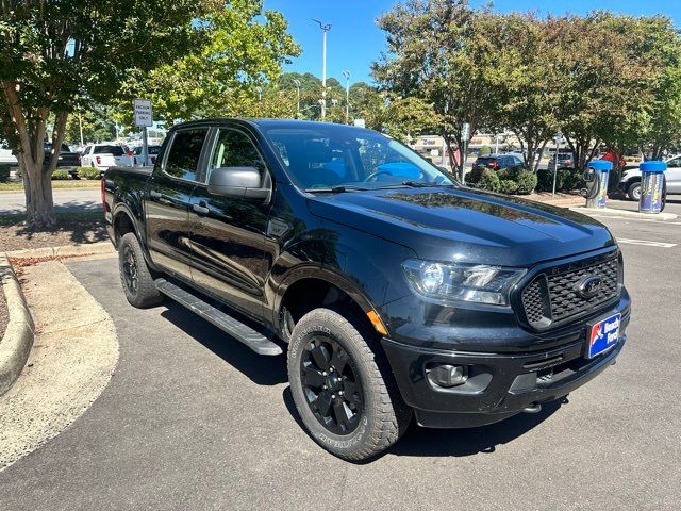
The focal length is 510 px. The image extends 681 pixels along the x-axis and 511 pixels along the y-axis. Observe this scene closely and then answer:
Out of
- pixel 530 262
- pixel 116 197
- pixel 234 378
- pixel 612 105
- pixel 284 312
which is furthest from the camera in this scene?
pixel 612 105

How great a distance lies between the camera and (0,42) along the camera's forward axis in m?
6.24

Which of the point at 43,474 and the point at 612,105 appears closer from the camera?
the point at 43,474

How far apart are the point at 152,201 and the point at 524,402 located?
12.2ft

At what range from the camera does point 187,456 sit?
114 inches

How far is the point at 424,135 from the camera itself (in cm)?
2158

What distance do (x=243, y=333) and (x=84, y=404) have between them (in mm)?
1172

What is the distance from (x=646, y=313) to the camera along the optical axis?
5.61m

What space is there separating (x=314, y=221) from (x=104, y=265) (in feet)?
18.8

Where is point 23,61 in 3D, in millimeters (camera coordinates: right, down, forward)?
(-3989, -2447, 6488)

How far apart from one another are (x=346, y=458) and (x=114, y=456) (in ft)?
4.28

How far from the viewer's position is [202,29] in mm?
8828

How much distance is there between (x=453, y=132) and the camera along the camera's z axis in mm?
19469

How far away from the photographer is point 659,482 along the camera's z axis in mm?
2678

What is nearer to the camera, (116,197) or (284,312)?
(284,312)

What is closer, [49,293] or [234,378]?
[234,378]

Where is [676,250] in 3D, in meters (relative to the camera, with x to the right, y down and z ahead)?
(6.24, -0.09, 9.57)

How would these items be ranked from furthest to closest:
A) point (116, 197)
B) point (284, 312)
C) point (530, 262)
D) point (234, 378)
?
point (116, 197)
point (234, 378)
point (284, 312)
point (530, 262)

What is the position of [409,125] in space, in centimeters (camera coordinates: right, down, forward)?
(235, -446, 1761)

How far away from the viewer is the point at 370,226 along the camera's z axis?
104 inches

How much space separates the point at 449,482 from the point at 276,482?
0.90 m

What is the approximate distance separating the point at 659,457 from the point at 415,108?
15719mm

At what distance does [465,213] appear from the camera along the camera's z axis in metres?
2.89
